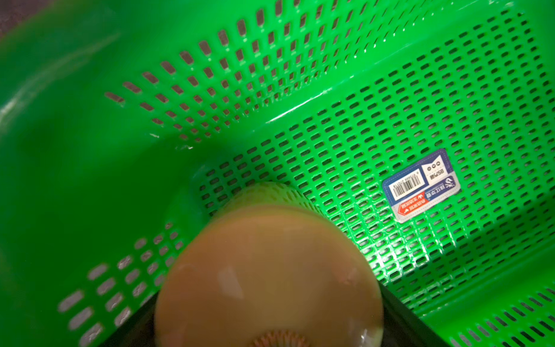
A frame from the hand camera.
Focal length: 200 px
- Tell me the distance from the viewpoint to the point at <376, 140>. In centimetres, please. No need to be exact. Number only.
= 16
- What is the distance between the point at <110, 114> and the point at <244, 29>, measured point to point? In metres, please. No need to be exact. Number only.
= 0.06
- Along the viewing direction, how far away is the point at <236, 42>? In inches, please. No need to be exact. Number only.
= 3
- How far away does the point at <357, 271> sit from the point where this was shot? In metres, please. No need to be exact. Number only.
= 0.06
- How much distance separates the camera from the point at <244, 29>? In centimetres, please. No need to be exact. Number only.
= 7
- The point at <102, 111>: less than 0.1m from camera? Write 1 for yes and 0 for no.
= 1
